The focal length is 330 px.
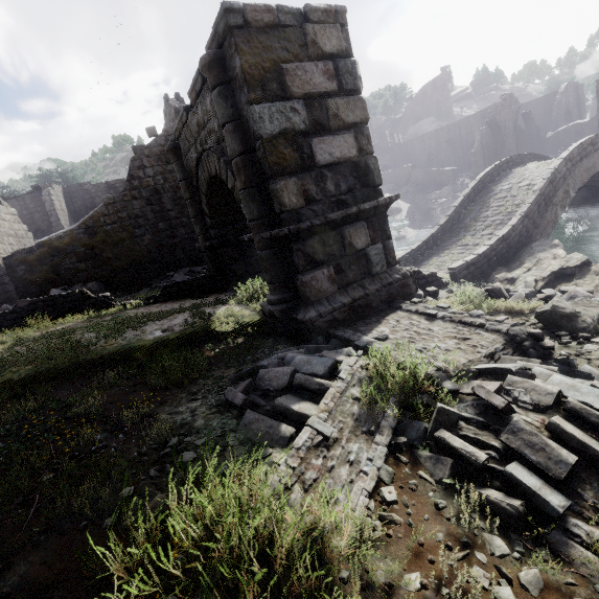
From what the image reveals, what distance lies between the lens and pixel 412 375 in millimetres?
4709

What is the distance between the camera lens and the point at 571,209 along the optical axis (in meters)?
19.2

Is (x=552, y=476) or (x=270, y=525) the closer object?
(x=270, y=525)

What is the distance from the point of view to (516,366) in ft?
13.6

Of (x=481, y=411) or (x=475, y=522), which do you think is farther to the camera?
(x=481, y=411)

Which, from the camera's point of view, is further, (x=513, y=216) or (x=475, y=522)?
(x=513, y=216)

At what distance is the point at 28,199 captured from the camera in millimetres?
29394

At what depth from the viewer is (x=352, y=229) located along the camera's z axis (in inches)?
274

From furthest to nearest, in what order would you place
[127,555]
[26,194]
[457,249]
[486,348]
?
[26,194] > [457,249] > [486,348] > [127,555]

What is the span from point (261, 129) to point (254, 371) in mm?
4229

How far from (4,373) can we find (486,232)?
54.5 ft

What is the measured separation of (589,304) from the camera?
20.7ft

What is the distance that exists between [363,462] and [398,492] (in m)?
0.42

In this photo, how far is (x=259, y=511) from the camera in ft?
8.78

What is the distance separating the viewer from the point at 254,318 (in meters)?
8.15

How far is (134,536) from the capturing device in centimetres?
268

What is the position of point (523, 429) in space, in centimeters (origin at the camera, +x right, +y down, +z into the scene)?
(216, 125, 325)

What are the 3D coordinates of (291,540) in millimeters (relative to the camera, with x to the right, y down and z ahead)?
(-64, 1880, 2675)

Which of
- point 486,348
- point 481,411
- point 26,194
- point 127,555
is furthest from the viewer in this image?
point 26,194

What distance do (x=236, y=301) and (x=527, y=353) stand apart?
7.14 metres

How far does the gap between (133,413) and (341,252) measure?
15.4 ft

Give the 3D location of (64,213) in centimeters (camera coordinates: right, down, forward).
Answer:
(-1979, -724, 2815)

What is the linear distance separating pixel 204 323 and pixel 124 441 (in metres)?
3.79
